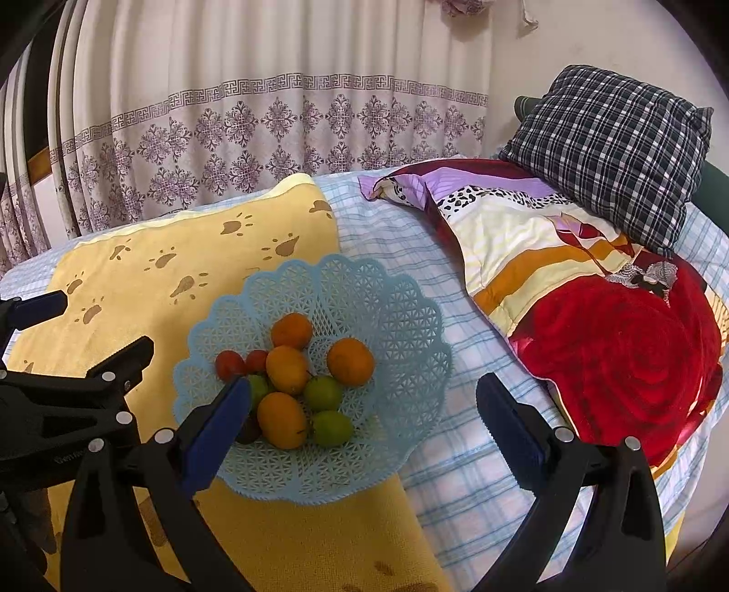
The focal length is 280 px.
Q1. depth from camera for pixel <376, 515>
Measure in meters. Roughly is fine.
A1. Pixel <376, 515> sits about 0.13m away.

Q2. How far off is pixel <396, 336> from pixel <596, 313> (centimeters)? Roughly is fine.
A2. Around 19cm, point to point.

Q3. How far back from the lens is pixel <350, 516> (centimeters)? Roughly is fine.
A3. That's 14cm.

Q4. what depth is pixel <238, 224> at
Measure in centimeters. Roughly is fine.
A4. That's 44cm.

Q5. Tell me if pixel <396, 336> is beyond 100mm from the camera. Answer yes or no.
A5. yes

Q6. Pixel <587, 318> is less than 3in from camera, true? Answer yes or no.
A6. no

